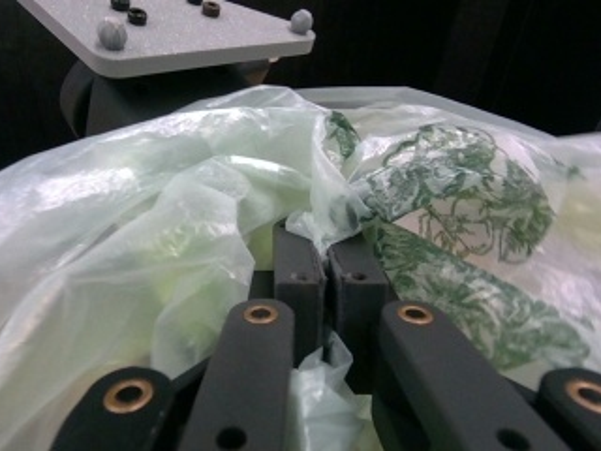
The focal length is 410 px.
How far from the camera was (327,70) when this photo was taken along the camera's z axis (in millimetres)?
1232

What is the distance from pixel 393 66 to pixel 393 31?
109 millimetres

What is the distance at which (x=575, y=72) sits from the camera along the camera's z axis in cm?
118.6

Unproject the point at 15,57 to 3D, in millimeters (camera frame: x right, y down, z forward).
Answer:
(-615, -364, 842)

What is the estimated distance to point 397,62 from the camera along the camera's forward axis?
132.9 cm

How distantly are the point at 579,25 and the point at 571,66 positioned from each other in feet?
0.348

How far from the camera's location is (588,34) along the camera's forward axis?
113.0 cm

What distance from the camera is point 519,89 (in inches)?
52.11

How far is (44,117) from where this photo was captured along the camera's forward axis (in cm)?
91.9

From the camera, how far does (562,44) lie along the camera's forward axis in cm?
118.7

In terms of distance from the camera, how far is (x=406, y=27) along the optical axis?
127.1cm

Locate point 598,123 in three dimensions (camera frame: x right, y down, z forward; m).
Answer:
(0.833, -0.287, 1.187)

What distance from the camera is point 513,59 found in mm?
1307

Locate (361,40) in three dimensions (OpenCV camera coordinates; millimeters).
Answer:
(181, -554, 1231)
